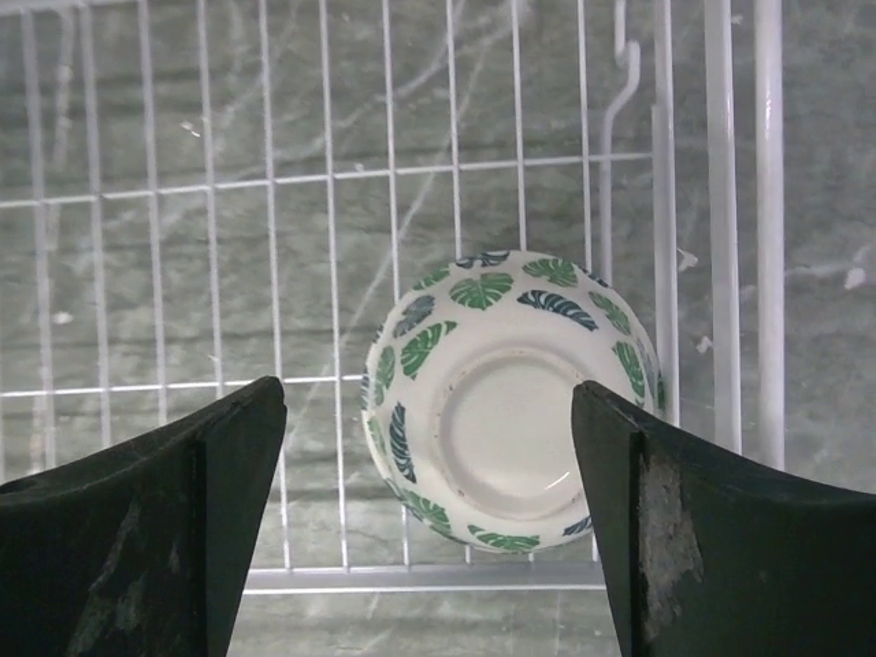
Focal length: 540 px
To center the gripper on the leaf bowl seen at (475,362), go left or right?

Going by the photo, right.

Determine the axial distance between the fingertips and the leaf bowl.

0.7 inches in the pointing direction.

